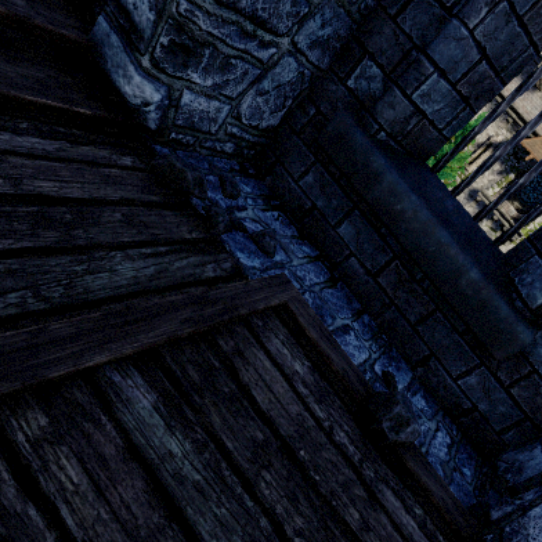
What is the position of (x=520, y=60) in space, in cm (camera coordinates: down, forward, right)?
(-130, 289, 157)

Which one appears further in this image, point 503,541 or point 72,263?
point 503,541

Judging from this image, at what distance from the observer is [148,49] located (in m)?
2.35

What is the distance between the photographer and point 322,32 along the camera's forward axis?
2.87m

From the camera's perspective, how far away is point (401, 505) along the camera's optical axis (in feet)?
6.12

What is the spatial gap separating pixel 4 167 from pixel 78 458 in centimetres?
125

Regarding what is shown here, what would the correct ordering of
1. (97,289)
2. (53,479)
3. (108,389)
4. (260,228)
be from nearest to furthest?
(53,479)
(108,389)
(97,289)
(260,228)

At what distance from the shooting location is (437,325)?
9.69 ft

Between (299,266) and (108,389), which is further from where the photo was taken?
(299,266)

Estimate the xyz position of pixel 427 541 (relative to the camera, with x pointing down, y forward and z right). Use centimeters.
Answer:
(122, 181, 70)

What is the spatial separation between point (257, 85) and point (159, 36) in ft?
2.39

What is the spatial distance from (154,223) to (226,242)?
44cm

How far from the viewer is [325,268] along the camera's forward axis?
3242 mm

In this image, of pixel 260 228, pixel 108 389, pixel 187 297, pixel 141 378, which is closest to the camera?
pixel 108 389

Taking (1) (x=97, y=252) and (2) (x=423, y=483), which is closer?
(1) (x=97, y=252)

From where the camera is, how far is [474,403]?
2861 millimetres

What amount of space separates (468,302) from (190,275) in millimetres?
1674

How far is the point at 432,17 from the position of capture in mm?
2836

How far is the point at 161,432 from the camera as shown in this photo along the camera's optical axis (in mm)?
1356

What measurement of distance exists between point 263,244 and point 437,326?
1.32 meters

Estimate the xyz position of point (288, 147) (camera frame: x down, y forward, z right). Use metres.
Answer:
(-0.89, 3.42, 0.14)

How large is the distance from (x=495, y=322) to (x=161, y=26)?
7.80ft

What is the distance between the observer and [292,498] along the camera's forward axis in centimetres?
150
